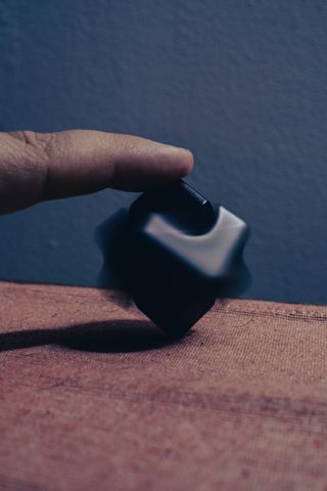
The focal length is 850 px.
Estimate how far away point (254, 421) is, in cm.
17.3
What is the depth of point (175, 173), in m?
0.24
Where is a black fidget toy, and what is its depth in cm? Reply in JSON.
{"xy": [180, 255], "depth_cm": 22.3}
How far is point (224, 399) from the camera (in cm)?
18.3
